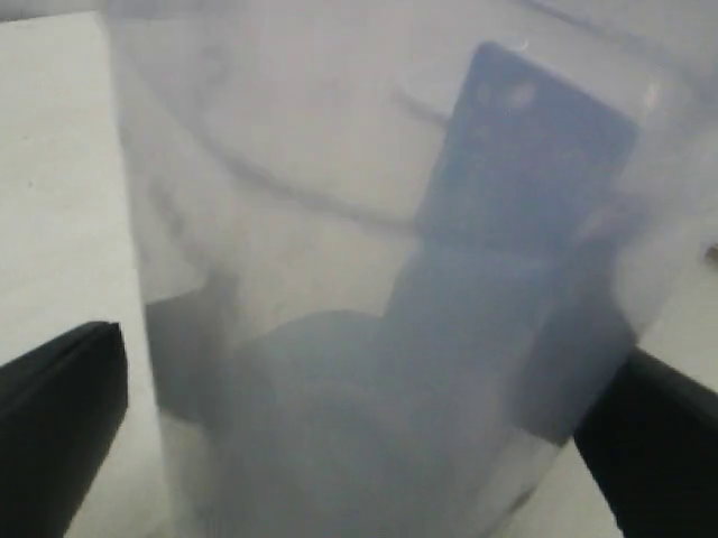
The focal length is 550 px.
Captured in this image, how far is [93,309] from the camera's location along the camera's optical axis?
19.7 cm

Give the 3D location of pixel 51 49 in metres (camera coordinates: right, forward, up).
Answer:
(-0.197, 0.360, 0.125)

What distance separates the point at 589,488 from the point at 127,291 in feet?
0.553

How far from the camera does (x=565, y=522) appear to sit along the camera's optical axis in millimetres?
157

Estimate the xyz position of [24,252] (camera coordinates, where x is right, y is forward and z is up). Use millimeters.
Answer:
(-128, 215, -3)

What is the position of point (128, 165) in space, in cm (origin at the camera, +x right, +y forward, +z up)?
(-11.3, 27.4, 3.9)

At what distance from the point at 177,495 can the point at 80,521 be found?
0.024 metres

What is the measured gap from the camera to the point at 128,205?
0.817 feet

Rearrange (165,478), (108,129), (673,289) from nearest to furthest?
(165,478)
(673,289)
(108,129)

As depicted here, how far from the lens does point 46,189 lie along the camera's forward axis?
0.248 meters

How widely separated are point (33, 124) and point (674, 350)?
0.317 m

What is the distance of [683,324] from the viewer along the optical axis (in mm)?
231

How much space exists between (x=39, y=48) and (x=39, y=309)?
24.2cm

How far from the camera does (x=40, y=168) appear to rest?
0.259 m

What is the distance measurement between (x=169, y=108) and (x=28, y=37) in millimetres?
155

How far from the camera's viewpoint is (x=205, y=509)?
0.484 ft

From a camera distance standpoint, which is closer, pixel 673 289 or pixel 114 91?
pixel 673 289

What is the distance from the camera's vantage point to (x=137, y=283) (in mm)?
211

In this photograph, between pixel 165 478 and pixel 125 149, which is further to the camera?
pixel 125 149

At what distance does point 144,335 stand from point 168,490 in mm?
58

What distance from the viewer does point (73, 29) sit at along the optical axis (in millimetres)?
392

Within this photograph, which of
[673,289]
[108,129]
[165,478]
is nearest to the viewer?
[165,478]
